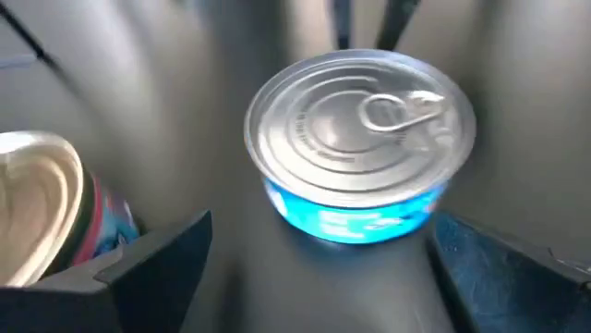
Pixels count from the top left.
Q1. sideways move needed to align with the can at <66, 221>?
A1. 3.1 inches to the left.

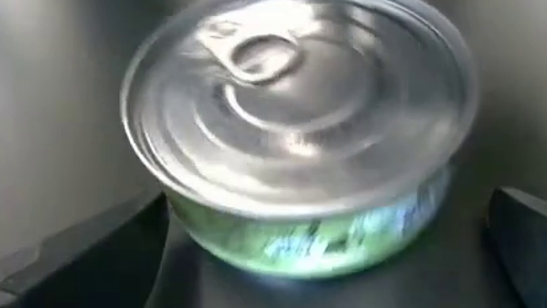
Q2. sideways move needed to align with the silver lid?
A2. 0.3 inches to the left.

